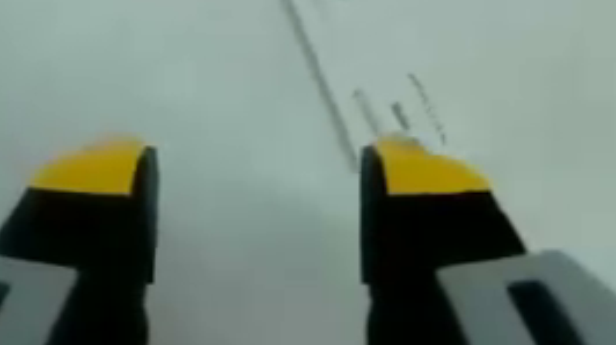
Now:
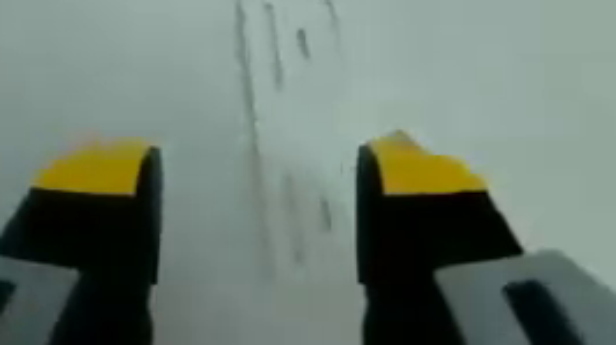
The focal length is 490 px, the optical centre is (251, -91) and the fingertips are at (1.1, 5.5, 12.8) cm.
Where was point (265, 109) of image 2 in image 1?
[314, 39]
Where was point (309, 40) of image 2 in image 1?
out of view
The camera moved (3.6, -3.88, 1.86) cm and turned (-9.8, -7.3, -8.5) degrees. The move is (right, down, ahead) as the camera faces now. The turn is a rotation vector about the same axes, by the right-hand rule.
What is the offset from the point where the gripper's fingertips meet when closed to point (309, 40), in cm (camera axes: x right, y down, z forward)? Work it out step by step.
Same point in image 1: out of view, so can't triangulate
Depth: about 16.8 cm
Right of the camera = (x - centre x) * depth / focal length = (309 - 251) * 16.8 / 490 = 2.0 cm
Down from the camera = (y - centre y) * depth / focal length = (40 - (-91)) * 16.8 / 490 = 4.5 cm
From the fingertips = (right, down, depth) - fingertips = (2.0, 4.5, 16.8) - (1.1, 5.5, 12.8) = (0.9, -1.0, 4.0) cm
If I closed now, would that point be between the fingertips? no
